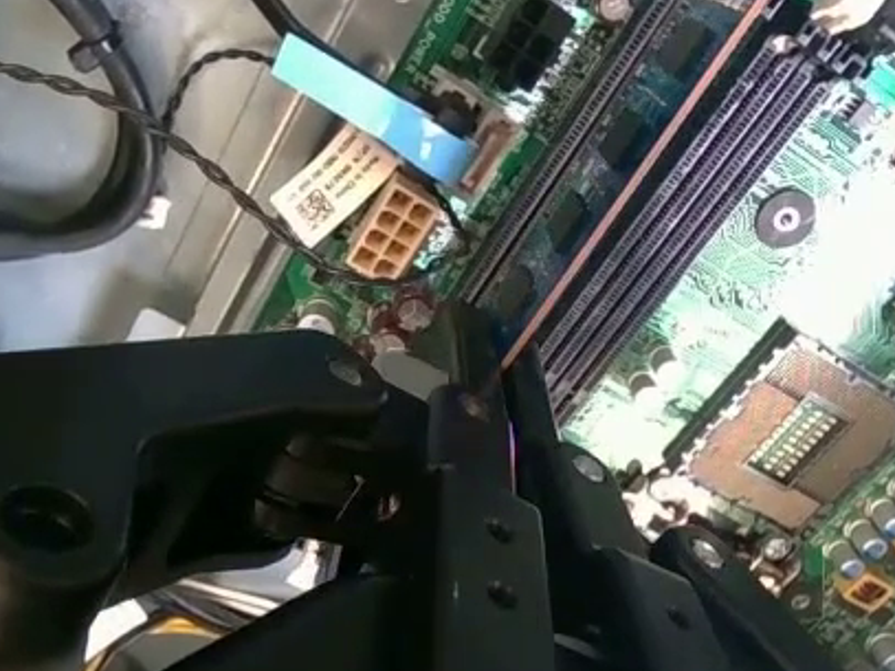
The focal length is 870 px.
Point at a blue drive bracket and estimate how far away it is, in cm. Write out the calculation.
Location: (308, 69)
Opposite edges: (280, 49), (465, 168)
Size in the image = sqrt((465 - 280)^2 + (168 - 49)^2) = 220 px
Physical size: about 3.5 cm
Depth = focal length * physical size / size in the image = 870 * 3.5 / 220 = 13.8 cm
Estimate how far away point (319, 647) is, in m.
0.077
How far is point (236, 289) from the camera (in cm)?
18.5
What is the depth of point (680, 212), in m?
0.164
